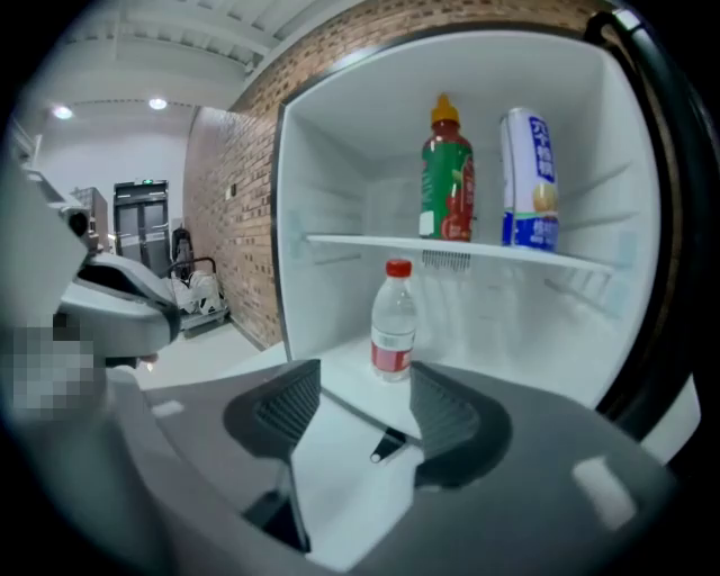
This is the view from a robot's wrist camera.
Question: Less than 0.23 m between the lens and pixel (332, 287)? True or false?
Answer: False.

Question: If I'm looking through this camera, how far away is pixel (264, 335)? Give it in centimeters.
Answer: Approximately 127.6 cm.

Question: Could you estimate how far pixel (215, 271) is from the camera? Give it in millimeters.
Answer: Approximately 1718 mm.

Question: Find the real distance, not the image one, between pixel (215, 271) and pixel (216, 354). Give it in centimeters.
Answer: Approximately 103.4 cm.

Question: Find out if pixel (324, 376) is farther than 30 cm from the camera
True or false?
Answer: False.

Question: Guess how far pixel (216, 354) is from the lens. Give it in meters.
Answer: Approximately 1.275 m.

